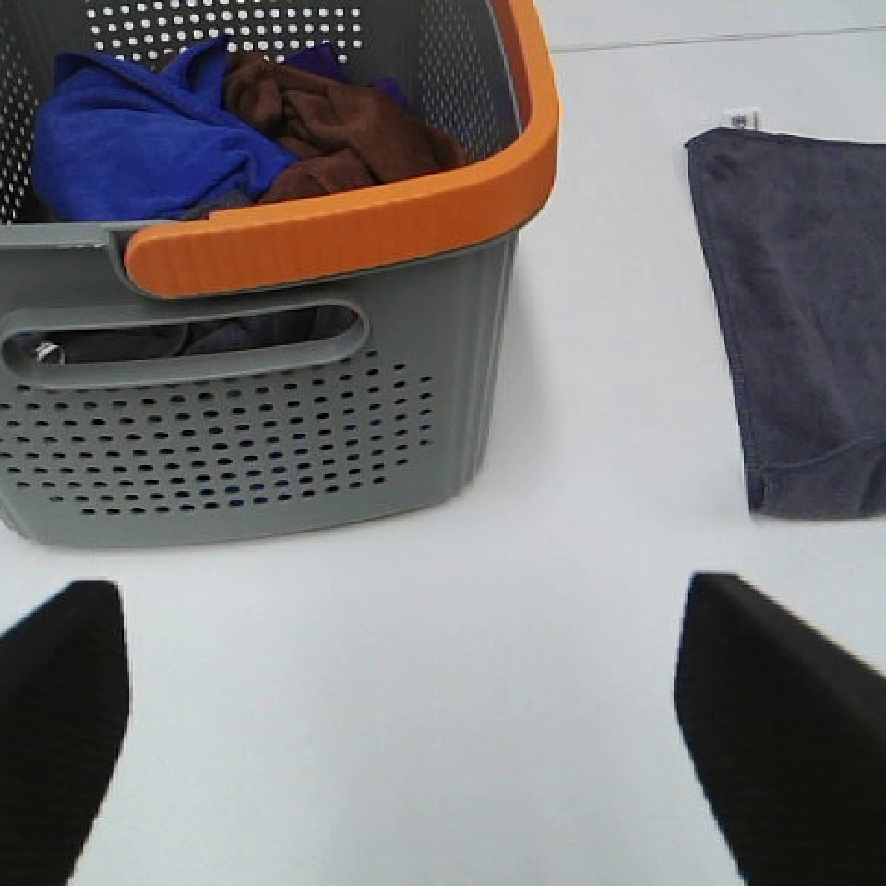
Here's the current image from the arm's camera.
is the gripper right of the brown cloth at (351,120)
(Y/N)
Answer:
Y.
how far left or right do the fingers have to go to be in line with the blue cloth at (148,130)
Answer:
Looks like 5 in left.
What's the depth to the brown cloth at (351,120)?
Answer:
It's roughly 18 in from the lens.
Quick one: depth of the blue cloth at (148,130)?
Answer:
Close to 18 in.
